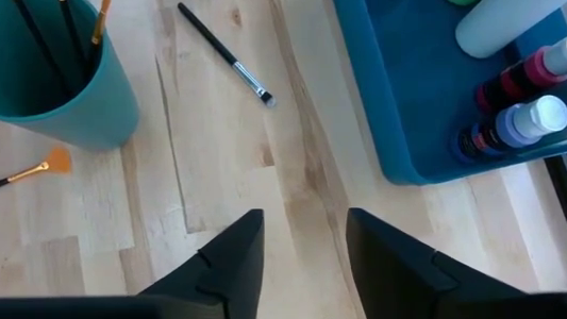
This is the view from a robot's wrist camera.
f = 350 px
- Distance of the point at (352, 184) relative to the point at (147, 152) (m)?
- 0.187 meters.
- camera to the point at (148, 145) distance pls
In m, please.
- 0.307 meters.
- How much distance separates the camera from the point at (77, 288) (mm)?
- 273 millimeters.
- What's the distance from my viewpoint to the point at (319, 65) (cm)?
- 34.6 centimeters.
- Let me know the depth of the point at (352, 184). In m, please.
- 0.323 meters.
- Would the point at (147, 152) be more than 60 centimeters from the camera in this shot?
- No.
